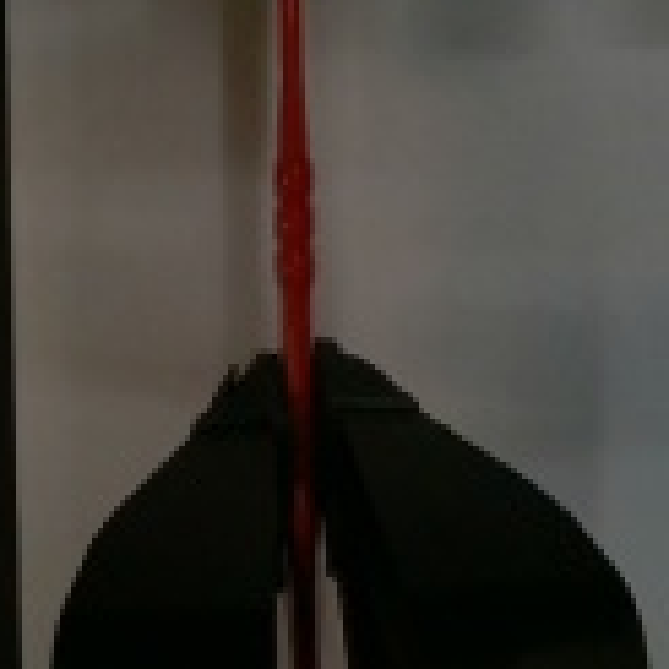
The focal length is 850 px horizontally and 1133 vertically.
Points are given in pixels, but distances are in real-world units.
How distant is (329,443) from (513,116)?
8.9 centimetres

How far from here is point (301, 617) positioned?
11.7cm

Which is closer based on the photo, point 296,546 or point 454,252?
point 296,546

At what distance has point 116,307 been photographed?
19.6cm

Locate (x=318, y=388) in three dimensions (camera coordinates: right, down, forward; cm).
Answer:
(-0.2, 0.6, 11.9)

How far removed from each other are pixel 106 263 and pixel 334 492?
0.346ft

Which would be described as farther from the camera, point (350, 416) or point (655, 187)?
point (655, 187)

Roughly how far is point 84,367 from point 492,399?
94mm

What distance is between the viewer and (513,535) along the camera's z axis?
84 millimetres

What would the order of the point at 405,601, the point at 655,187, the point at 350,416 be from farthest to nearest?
the point at 655,187 > the point at 350,416 > the point at 405,601

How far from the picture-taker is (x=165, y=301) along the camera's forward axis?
194 millimetres

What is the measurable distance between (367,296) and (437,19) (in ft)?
0.151

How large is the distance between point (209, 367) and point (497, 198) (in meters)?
0.069

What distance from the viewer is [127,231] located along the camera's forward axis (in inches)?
7.63

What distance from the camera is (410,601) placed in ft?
0.254

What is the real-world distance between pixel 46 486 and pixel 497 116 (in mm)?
123

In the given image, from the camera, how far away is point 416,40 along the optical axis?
179 millimetres

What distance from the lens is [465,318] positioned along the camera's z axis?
0.183 m

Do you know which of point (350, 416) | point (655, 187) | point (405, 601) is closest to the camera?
point (405, 601)

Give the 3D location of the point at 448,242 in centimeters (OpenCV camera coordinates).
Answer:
(2.4, -1.5, 18.2)

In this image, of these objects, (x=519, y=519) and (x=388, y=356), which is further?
(x=388, y=356)

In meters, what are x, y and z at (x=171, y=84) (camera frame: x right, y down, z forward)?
(-0.037, -0.043, 0.189)

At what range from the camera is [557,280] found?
179 millimetres
